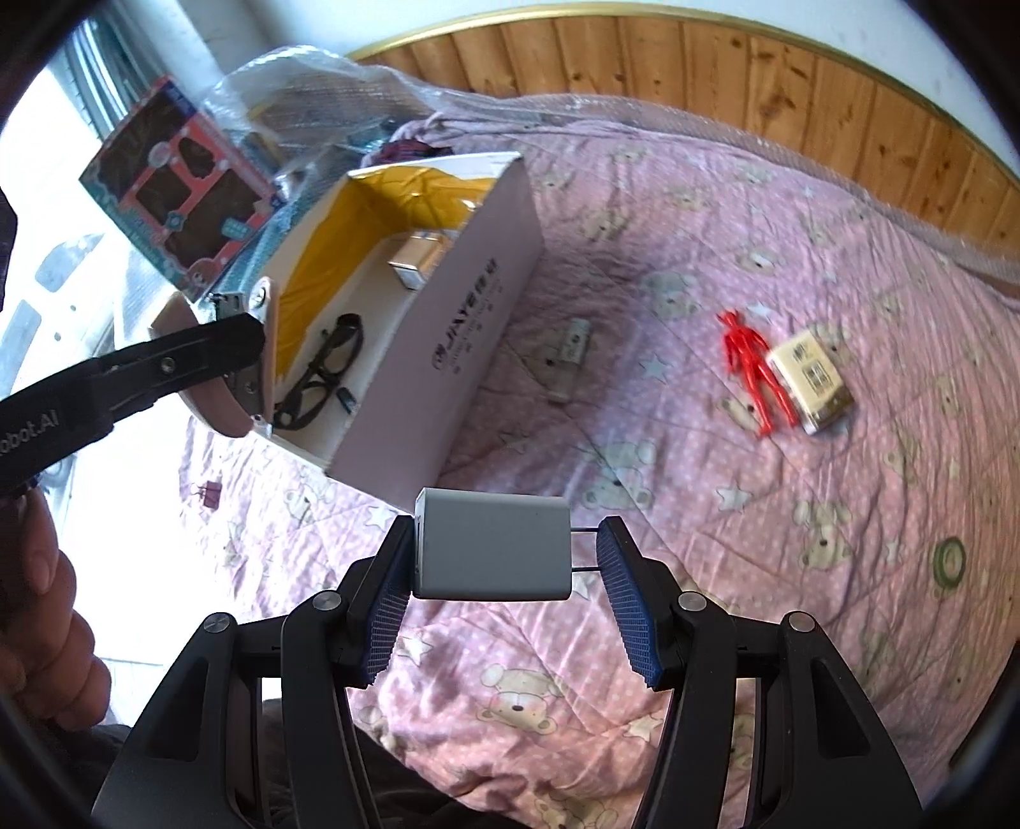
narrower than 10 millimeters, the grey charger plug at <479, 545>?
No.

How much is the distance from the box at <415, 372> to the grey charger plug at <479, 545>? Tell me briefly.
Looks like 171 millimeters.

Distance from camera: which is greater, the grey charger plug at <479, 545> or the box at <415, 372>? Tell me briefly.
Looks like the box.

